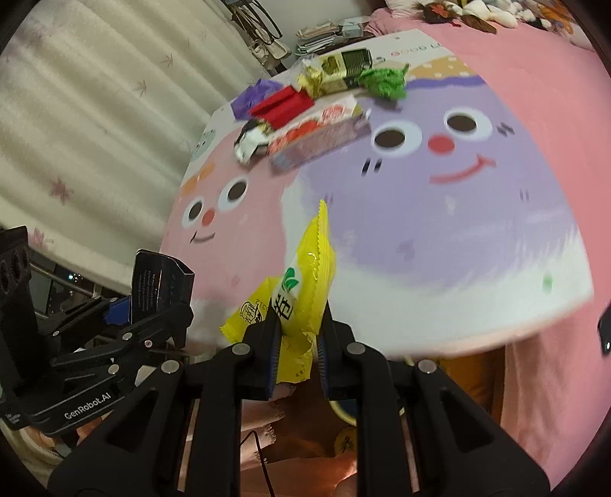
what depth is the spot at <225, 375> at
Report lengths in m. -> 0.064 m
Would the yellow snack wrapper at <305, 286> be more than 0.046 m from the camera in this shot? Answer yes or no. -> Yes
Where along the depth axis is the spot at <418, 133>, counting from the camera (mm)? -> 246 mm
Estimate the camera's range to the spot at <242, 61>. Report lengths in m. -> 0.887 m
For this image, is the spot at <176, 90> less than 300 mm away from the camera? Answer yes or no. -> No
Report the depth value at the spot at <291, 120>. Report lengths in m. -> 0.387 m
